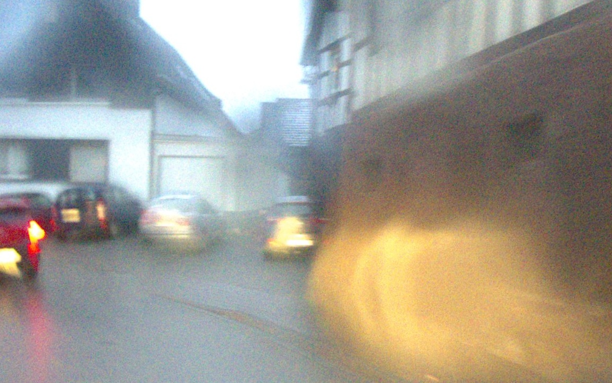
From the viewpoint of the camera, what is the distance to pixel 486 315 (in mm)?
8625

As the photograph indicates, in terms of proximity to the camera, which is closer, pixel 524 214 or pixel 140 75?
pixel 524 214

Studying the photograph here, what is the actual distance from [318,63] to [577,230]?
68.8ft

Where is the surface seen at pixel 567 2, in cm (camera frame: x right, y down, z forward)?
(220, -151, 742)

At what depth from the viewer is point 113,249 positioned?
24042 millimetres

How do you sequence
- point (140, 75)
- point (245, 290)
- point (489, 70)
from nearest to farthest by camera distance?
point (489, 70)
point (245, 290)
point (140, 75)

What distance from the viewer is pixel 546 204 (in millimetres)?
7659

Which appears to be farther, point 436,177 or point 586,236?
point 436,177

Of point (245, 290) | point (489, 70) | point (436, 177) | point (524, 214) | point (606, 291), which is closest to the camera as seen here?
point (606, 291)

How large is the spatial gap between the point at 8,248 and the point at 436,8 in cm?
832

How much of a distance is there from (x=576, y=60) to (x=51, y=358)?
5.59 m

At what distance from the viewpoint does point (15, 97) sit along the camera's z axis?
29332 mm

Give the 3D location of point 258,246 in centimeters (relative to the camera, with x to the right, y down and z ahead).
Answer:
(-114, 126, 2075)

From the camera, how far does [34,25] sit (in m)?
29.2

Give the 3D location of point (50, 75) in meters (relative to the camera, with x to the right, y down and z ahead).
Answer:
(-8.77, -3.79, 29.04)

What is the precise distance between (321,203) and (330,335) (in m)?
11.5

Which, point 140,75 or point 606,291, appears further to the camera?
point 140,75

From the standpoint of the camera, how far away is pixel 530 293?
25.8 feet

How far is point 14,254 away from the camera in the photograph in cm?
1431

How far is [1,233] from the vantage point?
46.9ft

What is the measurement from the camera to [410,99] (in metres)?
10.8

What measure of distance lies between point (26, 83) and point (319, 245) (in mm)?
13783

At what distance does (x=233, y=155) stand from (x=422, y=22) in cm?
1835
